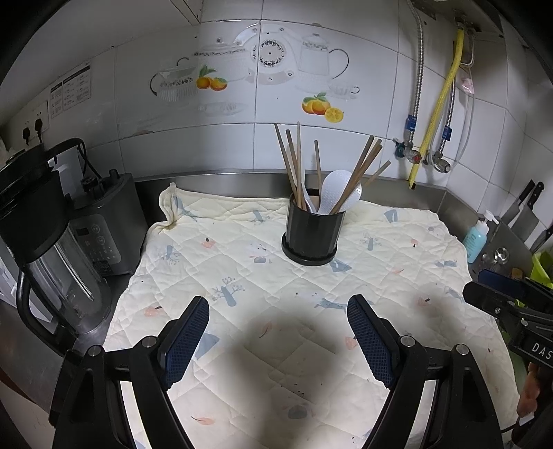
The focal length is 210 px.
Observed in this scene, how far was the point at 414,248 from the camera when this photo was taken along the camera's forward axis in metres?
0.46

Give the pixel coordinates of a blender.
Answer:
[52,249]

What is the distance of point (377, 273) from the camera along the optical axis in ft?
1.27

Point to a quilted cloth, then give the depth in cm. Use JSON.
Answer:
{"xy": [242, 263], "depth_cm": 39.0}

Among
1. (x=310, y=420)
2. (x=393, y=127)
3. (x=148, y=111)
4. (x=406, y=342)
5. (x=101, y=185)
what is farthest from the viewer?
(x=393, y=127)

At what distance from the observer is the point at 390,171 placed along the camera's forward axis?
51.4 cm

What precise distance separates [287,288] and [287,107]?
1.205 feet

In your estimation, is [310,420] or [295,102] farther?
[295,102]

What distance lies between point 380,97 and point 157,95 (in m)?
0.51

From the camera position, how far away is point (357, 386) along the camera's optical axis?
0.22 m

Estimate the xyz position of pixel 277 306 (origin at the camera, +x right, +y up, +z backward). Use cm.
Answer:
(0.1, -10.3, -32.1)

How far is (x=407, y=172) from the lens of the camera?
520 millimetres

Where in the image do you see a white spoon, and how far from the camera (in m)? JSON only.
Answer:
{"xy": [337, 193], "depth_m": 0.334}

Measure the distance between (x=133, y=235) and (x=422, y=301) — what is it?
0.58 m

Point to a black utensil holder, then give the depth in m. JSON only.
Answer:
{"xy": [313, 230], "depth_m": 0.353}

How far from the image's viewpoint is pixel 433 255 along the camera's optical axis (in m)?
0.44

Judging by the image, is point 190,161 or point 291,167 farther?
point 190,161

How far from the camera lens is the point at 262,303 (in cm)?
32.4

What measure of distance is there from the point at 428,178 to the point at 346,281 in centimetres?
48.1

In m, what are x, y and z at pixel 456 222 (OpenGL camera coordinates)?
(0.594, 0.056, -0.516)

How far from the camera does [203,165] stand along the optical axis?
0.45 m

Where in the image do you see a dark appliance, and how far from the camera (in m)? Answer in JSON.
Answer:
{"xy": [111, 221], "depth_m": 0.276}
